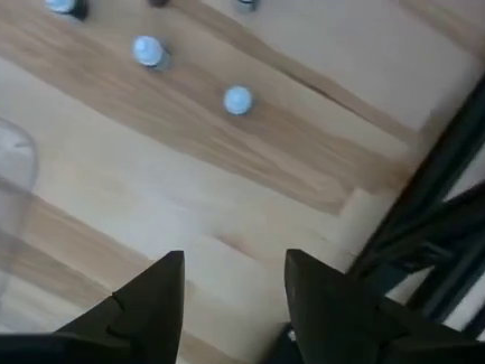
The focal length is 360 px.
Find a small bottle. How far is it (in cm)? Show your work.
Pixel: (150, 54)
Endpoints: (146, 65), (158, 41)
Apparent size = √((158 − 146)² + (65 − 41)²) = 27 px
Physical size ≈ 1.7 cm
Distance = focal length × physical size / apparent size = 360 × 1.7 / 27 = 22.7 cm
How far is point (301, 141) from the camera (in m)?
0.273
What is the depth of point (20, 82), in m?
0.290
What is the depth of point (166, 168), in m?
0.288
